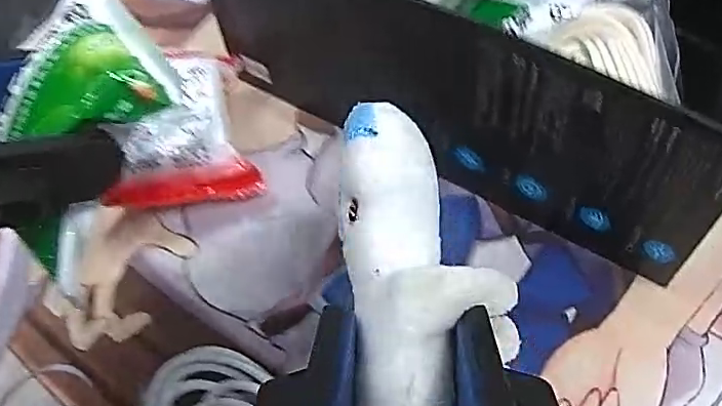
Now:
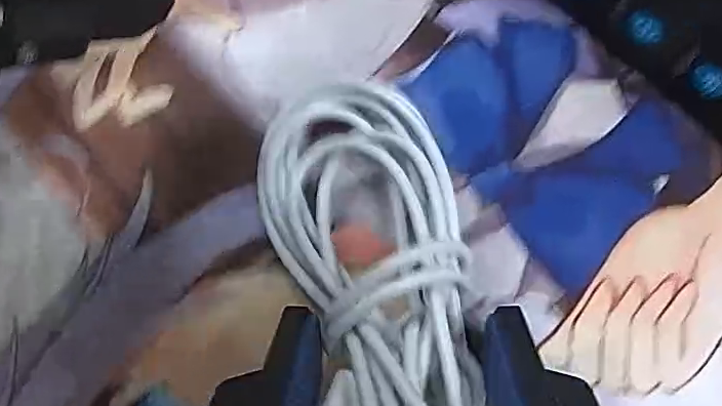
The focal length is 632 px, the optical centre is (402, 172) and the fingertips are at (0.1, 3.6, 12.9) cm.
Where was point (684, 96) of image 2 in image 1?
[579, 235]
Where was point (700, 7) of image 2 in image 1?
[568, 166]
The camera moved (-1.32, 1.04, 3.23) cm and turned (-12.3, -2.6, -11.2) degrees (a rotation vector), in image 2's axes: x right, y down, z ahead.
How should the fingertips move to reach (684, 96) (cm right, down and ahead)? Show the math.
Match in image 1: (579, 235)
Lens distortion: too large to triangulate
Depth ~ 15.6 cm
Right of the camera ~ 7.5 cm
Down from the camera ~ -2.0 cm
From the fingertips = (right, down, depth) - fingertips = (7.5, -2.0, 15.6) - (0.1, 3.6, 12.9) = (7.4, -5.6, 2.7) cm
Is that point where the fingertips would close? no
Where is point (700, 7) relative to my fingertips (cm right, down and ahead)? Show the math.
Match in image 1: (568, 166)
Lens distortion: too large to triangulate
Depth ~ 13.0 cm
Right of the camera ~ 6.9 cm
Down from the camera ~ -3.8 cm
From the fingertips = (right, down, depth) - fingertips = (6.9, -3.8, 13.0) - (0.1, 3.6, 12.9) = (6.8, -7.4, 0.1) cm
Is that point where the fingertips would close? no
